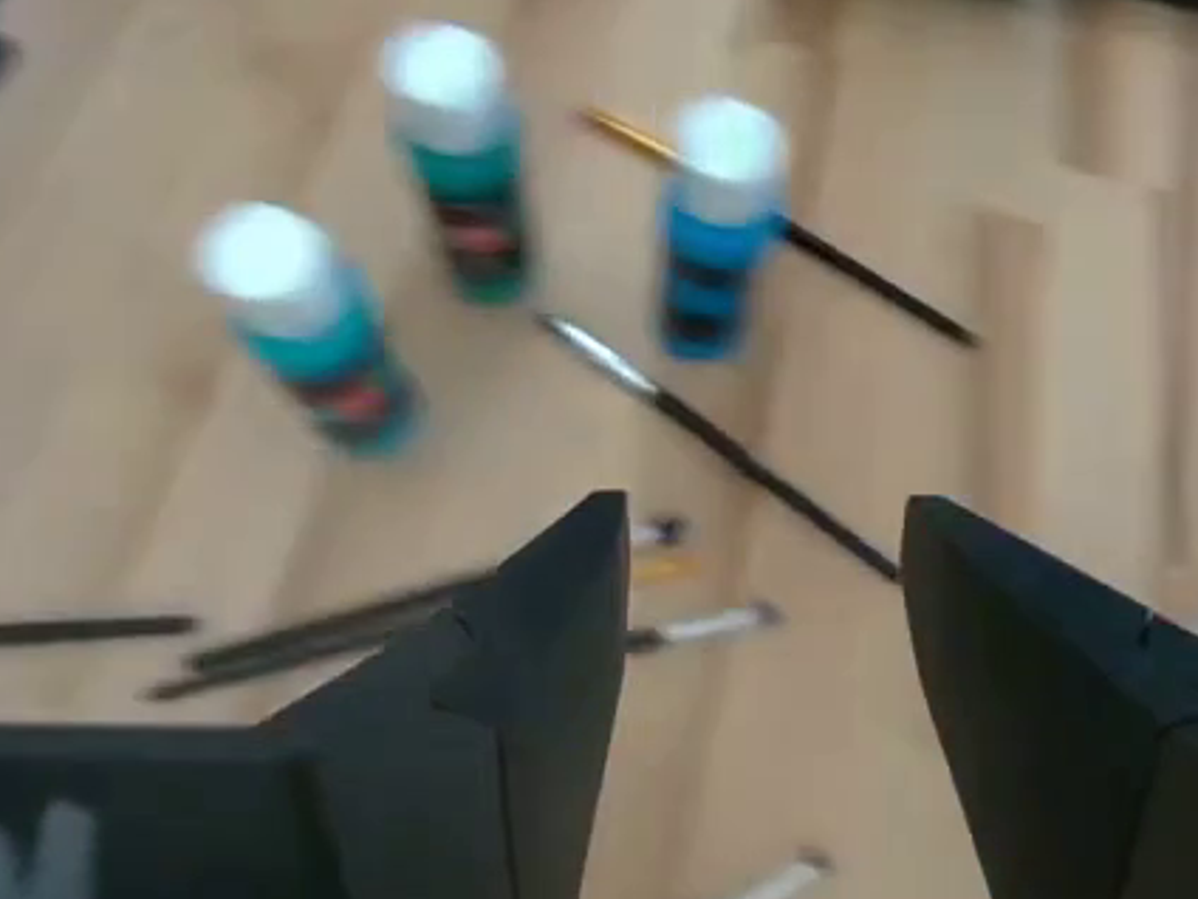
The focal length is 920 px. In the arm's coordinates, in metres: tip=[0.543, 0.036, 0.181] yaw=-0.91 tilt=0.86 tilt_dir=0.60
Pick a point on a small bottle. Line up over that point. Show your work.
Small bottle: at (295, 289)
Going straight down, the gripper lands at: (683, 779)
Gap right in the image ≈ -0.098 m
Gap up in the image ≈ 0.092 m
Image right, in the arm's axes = (cos(yaw), sin(yaw)) = (cos(-0.91), sin(-0.91)) = (0.614, -0.790)
Image up, in the arm's axes = (-sin(yaw), cos(yaw)) = (0.790, 0.614)
Move = gap right * image right + gap up * image up = -0.098 * (0.614, -0.790) + 0.092 * (0.790, 0.614) = (0.013, 0.134) m
Target = tip + move = (0.543, 0.036) + (0.013, 0.134) = (0.556, 0.170) m
Length of the move = sqrt(0.013^2 + 0.134^2) = 0.135 m
Already lined up (within 0.02 m)? 0.135 >= 0.02, so no
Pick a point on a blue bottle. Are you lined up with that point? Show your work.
Blue bottle: at (721, 199)
Going straight down, the gripper lands at: (683, 779)
Gap right in the image ≈ 0.002 m
Gap up in the image ≈ 0.130 m
Image right, in the arm's axes = (cos(yaw), sin(yaw)) = (cos(-0.91), sin(-0.91)) = (0.614, -0.790)
Image up, in the arm's axes = (-sin(yaw), cos(yaw)) = (0.790, 0.614)
Move = gap right * image right + gap up * image up = 0.002 * (0.614, -0.790) + 0.130 * (0.790, 0.614) = (0.104, 0.078) m
Target = tip + move = (0.543, 0.036) + (0.104, 0.078) = (0.647, 0.114) m
Length of the move = sqrt(0.104^2 + 0.078^2) = 0.130 m
Lined up (within 0.02 m)? 0.130 >= 0.02, so no
